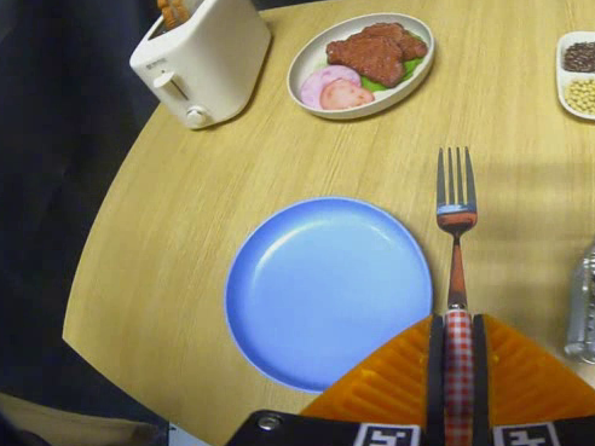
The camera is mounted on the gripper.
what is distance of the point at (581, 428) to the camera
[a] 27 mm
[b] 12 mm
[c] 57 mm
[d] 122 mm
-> c
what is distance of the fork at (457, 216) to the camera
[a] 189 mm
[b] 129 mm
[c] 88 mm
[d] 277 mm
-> a
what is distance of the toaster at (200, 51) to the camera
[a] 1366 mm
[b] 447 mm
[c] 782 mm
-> b
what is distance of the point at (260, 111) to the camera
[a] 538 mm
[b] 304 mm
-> a
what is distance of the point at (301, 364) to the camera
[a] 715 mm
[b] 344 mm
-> b
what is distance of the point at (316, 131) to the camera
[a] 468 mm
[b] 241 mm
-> a
